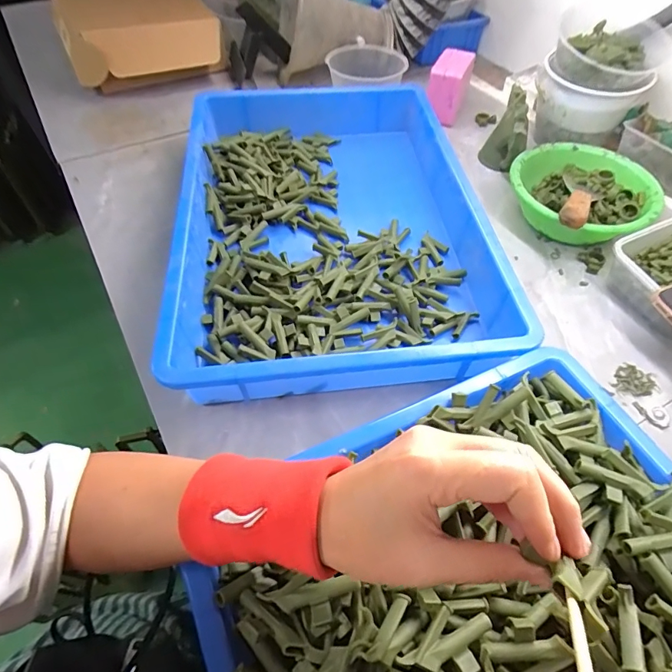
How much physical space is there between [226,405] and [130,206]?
0.406m

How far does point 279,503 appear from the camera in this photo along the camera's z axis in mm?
226

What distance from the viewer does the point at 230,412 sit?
46.3 cm

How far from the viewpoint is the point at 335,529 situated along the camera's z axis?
214 millimetres

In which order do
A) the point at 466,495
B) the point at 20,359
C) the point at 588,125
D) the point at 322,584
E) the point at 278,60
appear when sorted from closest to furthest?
the point at 466,495 < the point at 322,584 < the point at 588,125 < the point at 278,60 < the point at 20,359

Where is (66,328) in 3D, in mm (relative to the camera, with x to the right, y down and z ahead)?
(-936, -23, 1537)

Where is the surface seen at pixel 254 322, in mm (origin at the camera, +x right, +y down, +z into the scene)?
(-92, -14, 496)

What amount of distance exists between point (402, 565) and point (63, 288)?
176.9cm

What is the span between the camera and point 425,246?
23.06 inches

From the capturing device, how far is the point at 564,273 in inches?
22.79

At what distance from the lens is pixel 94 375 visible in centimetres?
147.0

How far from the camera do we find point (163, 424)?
470 mm

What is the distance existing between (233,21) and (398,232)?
0.639 metres

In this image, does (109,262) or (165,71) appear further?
(165,71)

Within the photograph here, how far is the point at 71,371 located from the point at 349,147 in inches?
48.22

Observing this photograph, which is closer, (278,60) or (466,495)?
(466,495)

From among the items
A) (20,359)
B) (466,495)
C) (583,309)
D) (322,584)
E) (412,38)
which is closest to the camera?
(466,495)

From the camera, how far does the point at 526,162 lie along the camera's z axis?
2.126 feet

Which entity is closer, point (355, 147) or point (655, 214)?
point (655, 214)

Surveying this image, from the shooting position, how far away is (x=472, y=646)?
26.2 cm

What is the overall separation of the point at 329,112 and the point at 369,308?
0.427 m

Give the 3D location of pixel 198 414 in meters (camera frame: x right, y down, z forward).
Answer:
(-0.147, 0.085, 0.463)

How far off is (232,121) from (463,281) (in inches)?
17.90
